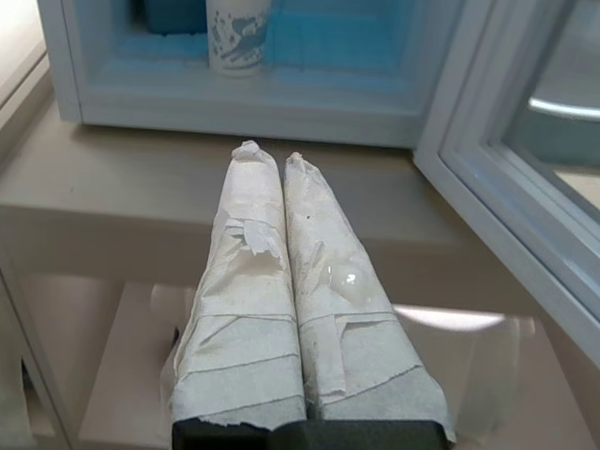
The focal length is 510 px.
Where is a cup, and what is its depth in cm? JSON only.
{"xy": [240, 15], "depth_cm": 46.6}
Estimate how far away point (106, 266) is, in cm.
50.2
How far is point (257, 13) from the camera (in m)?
0.47
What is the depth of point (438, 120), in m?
0.44
